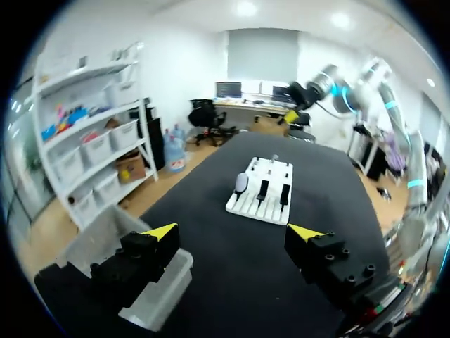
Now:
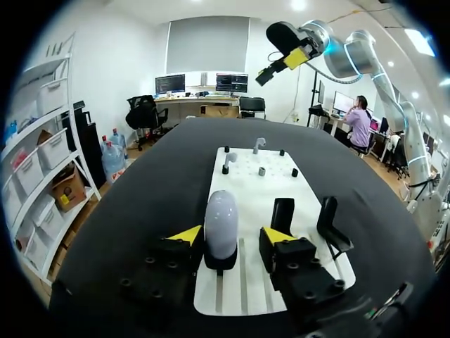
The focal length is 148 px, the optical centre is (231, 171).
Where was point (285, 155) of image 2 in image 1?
[289, 165]
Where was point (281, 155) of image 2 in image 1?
[287, 165]
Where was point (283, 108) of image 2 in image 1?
[330, 123]
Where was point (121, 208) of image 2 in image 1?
[202, 177]
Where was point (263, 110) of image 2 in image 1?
[308, 125]
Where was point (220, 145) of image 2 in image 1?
[255, 155]
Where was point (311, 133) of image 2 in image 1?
[327, 153]
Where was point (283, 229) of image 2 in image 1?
[262, 191]
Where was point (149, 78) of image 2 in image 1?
[210, 81]
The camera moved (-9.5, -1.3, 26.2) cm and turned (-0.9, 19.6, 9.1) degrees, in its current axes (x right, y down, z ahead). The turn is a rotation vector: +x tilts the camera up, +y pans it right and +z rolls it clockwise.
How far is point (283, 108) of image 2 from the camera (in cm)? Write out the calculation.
In image 1: (330, 123)
Lens distortion: too large to triangulate
Depth by eye ≈ 261.6 cm
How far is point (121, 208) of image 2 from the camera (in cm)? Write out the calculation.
In image 1: (202, 177)
Lens distortion: too large to triangulate
Depth by eye ≈ 16.4 cm
